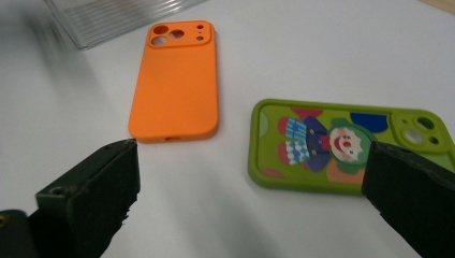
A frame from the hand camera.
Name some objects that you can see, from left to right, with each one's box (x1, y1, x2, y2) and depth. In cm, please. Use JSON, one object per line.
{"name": "orange phone case", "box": [129, 20, 219, 143], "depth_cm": 20.6}
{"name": "green phone case", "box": [248, 99, 455, 195], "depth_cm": 17.7}

